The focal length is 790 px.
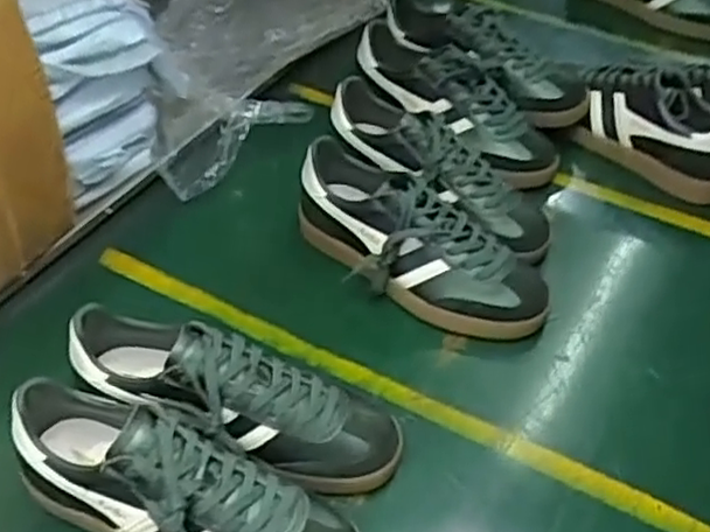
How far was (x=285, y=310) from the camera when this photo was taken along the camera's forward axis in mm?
1051

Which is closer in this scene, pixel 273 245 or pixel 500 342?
pixel 500 342

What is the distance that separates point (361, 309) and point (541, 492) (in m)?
0.249

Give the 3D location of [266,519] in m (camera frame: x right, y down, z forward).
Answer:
(-0.060, 0.174, 0.538)

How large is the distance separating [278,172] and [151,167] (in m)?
0.150

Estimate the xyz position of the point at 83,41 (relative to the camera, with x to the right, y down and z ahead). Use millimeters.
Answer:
(-251, -208, 750)

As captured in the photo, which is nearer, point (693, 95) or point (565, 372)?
point (565, 372)

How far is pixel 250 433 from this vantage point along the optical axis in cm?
59.5

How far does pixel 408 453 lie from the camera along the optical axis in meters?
0.624

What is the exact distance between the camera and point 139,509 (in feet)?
1.779

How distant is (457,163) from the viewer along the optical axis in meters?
0.808

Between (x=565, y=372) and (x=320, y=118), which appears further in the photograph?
(x=320, y=118)

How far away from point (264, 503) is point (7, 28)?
425mm

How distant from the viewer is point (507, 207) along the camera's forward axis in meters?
0.796

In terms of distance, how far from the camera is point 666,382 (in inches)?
28.53

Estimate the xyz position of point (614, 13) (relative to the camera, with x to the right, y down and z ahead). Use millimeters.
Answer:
(429, -416, 1329)

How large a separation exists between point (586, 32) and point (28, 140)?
2.947ft

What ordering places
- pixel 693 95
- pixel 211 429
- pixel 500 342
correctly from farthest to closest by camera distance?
pixel 693 95
pixel 500 342
pixel 211 429

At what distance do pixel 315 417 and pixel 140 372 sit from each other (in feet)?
0.601

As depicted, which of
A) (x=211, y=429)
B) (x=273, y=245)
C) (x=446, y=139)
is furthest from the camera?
(x=273, y=245)

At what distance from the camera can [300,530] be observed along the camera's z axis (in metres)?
0.539

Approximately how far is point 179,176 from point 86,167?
4.05 inches

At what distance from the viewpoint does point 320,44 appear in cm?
110.8
